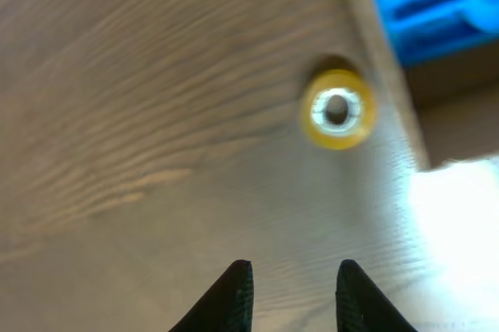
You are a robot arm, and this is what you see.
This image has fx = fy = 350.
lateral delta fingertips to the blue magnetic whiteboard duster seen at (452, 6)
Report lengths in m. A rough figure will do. 0.10 metres to the right.
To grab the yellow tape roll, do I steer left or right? Right.
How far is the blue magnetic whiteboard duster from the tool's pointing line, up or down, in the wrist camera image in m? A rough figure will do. 0.06 metres up.
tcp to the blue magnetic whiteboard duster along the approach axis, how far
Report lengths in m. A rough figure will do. 0.15 metres.
